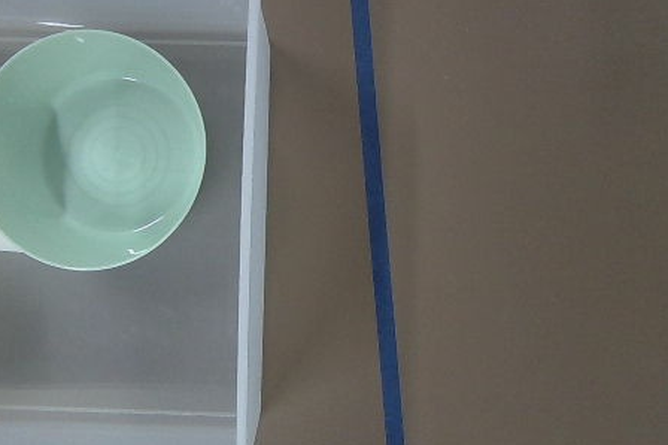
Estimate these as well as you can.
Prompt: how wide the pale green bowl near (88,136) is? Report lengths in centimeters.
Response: 11.7cm.

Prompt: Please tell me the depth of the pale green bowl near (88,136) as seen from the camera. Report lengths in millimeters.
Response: 387mm.

